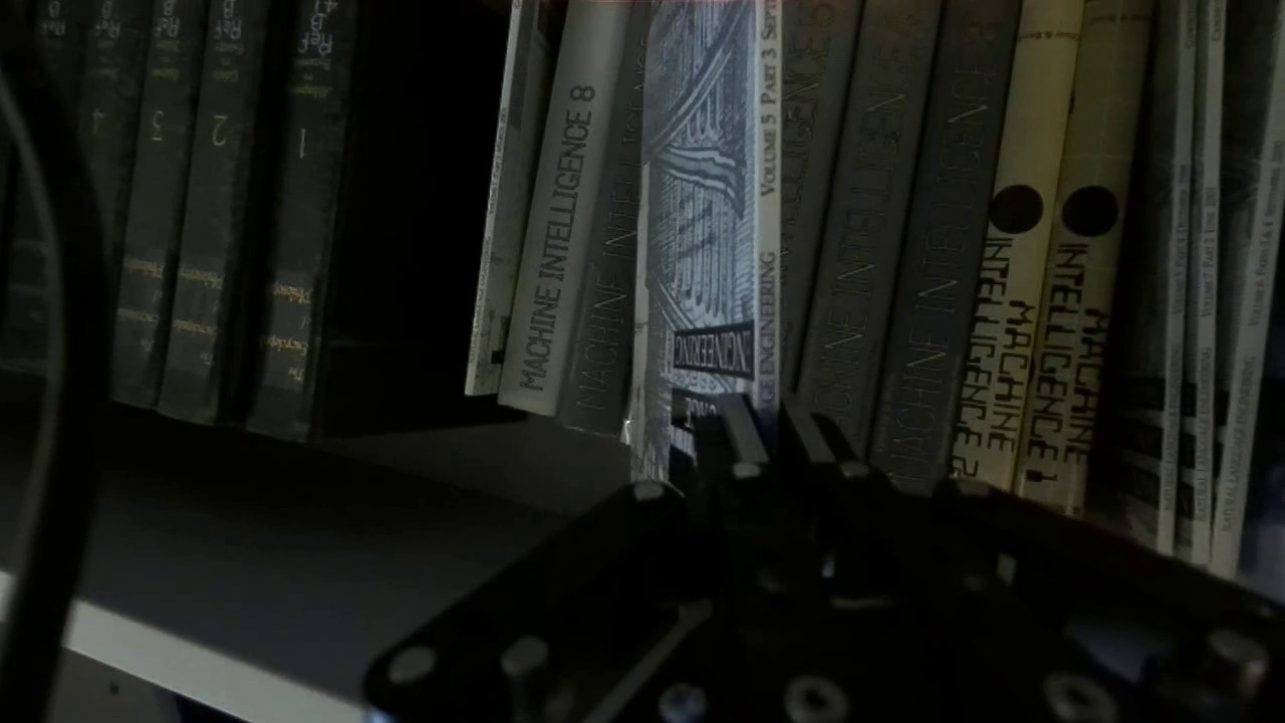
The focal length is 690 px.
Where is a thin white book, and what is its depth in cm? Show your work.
Location: (573, 149)
Endpoints: (531, 199), (593, 210)
Span in pixels = sqrt((593 - 531)**2 + (210 - 199)**2) = 63 px
Physical span ~ 3.8 cm
Depth = focal length * physical span / span in pixels = 690 * 3.8 / 63 = 41.6 cm
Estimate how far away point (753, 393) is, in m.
0.16
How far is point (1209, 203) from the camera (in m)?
0.28
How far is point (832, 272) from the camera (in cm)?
35.2
